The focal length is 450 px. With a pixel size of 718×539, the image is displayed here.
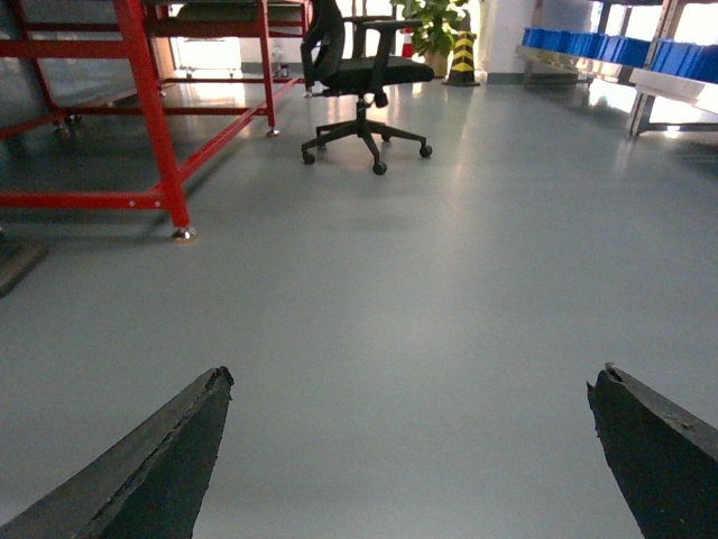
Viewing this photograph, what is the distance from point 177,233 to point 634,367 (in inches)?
52.22

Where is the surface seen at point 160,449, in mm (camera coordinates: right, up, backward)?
(-35, -29, -76)

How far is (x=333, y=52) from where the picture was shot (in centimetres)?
187.0

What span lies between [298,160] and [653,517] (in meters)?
2.26

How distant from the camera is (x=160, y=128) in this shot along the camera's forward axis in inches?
50.26

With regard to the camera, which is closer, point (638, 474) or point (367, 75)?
point (638, 474)

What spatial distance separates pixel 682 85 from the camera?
207.1 centimetres

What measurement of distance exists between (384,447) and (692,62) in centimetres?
232.7

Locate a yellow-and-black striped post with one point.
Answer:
(462, 51)

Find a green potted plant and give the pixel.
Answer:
[432,23]

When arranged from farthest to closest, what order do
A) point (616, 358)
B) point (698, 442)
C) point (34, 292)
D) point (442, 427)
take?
point (34, 292)
point (616, 358)
point (442, 427)
point (698, 442)

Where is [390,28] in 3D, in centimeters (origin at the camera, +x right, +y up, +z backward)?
(10.2, 100.7, -179.4)

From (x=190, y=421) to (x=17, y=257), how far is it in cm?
155.6

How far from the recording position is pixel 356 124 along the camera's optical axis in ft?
7.17

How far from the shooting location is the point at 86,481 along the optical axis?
6.9 centimetres

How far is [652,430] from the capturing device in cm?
7.9

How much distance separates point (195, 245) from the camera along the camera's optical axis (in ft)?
4.67

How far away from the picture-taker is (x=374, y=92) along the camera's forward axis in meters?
1.96

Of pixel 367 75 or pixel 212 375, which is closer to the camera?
pixel 212 375
